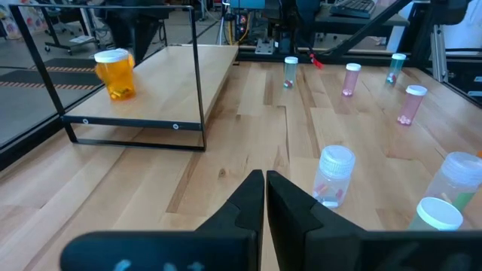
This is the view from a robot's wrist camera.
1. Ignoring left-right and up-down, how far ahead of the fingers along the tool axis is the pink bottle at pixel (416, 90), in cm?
26.4 cm
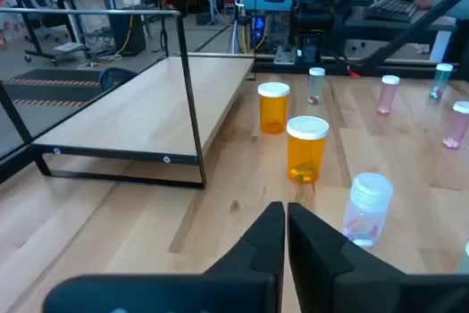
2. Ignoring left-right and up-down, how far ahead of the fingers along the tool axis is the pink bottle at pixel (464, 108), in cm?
26.7 cm
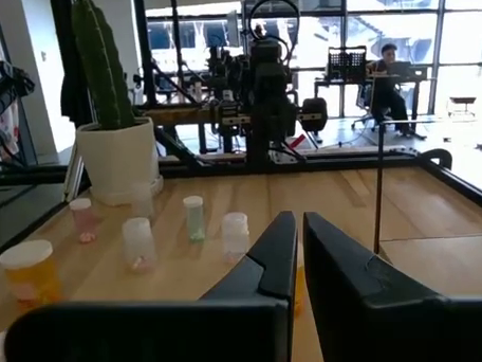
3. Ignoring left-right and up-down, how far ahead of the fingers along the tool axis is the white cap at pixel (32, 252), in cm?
21.4 cm
